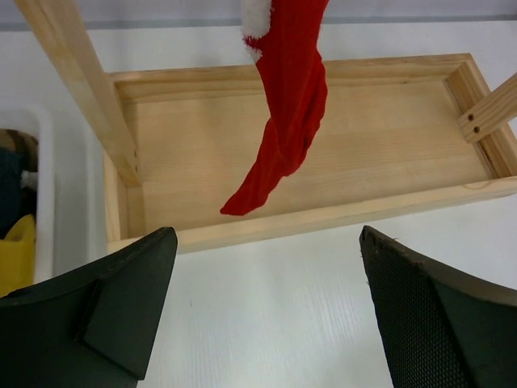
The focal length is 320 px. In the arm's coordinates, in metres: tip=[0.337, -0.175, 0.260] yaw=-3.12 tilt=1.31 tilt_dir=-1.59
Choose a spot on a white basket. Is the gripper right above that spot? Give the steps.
White basket: pixel (29, 119)
Spot straight below the gripper: (231, 299)
Gap right in the picture: about -0.218 m
Gap up in the picture: about 0.155 m
Picture right, in the arm's axes = (cos(yaw), sin(yaw)) = (cos(-3.12), sin(-3.12)) = (-1.000, -0.022)
Picture up, in the arm's axes = (-sin(yaw), cos(yaw)) = (0.022, -1.000)
Move = gap right * picture right + gap up * picture up = -0.218 * (-1.000, -0.022) + 0.155 * (0.022, -1.000) = (0.221, -0.150) m
Goal = tip + move = (0.337, -0.175) + (0.221, -0.150) = (0.558, -0.325) m
Distance to move = sqrt(0.221^2 + (-0.150)^2) = 0.267 m
Lined up (within 0.02 m)? 0.267 >= 0.02, so no
